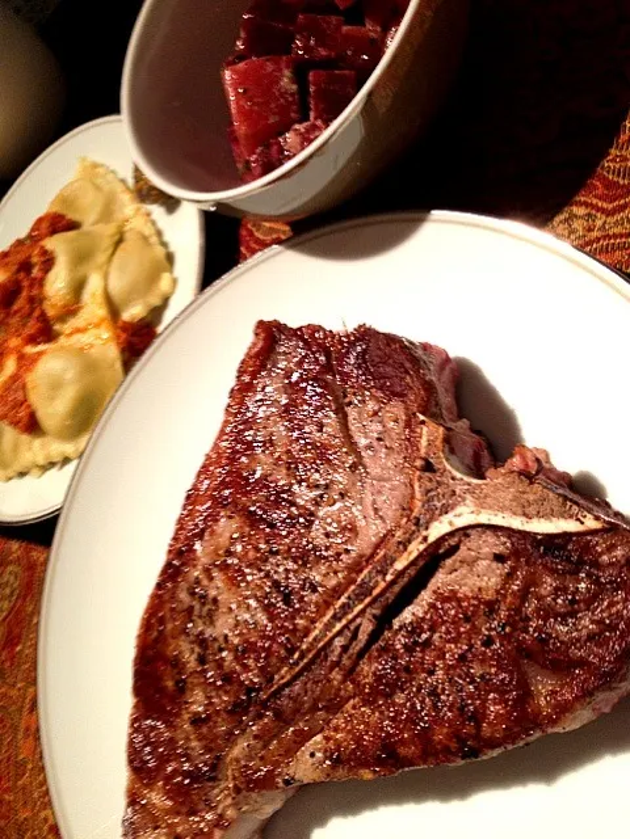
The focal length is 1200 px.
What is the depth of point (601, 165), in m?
0.439
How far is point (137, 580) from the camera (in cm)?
48.9
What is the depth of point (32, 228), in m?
0.624
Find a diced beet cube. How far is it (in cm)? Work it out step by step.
Location: (261, 98)
Endpoints: (250, 156), (269, 57)
Span in pixels = √((269 - 250)² + (156 - 57)²) = 101 px
Real span ≈ 3.8 cm
Depth = focal length × real span / span in pixels = 1200 × 3.8 / 101 = 45.1 cm
